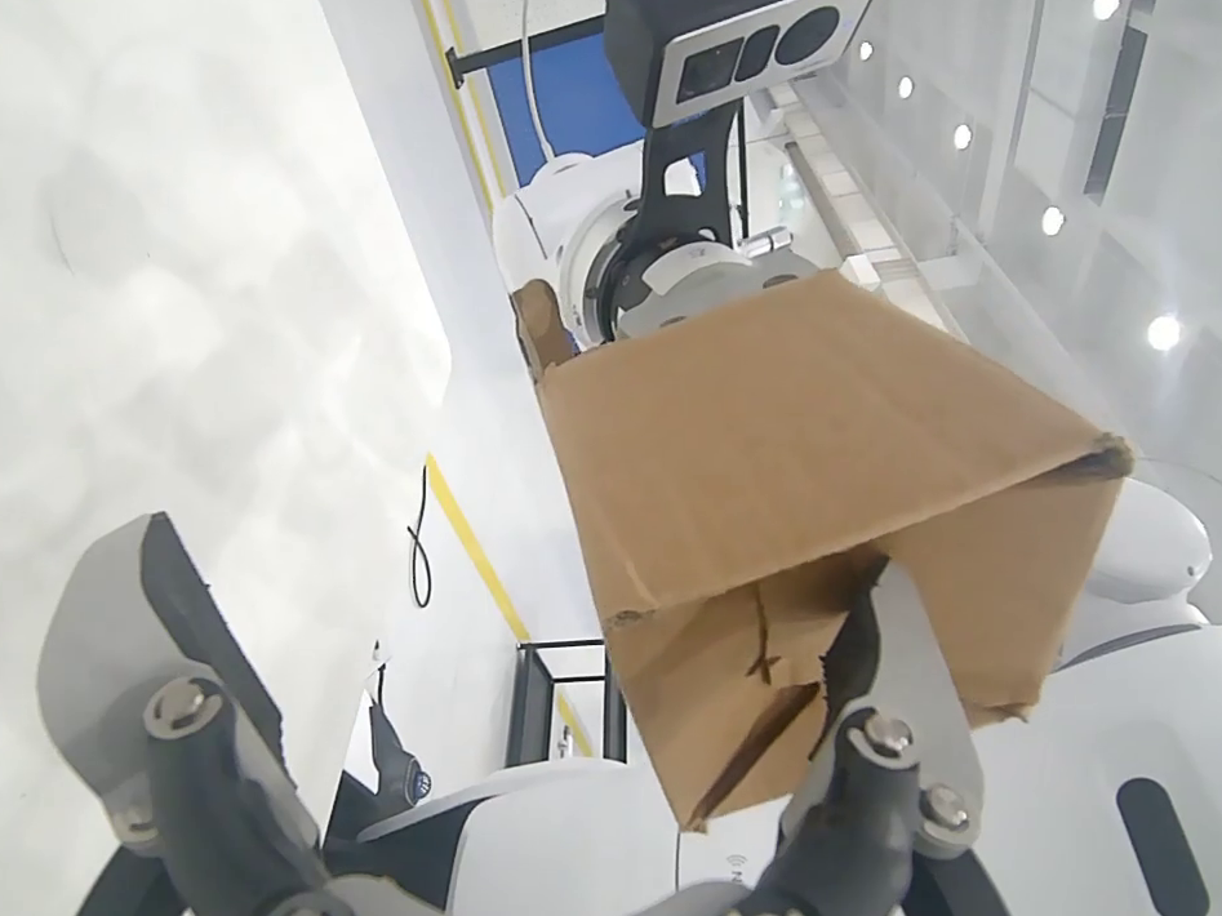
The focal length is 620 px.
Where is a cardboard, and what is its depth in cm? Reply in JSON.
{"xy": [743, 454], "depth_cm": 10.9}
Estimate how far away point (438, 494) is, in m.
2.009
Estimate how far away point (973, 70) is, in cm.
452.3
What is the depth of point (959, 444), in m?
0.096
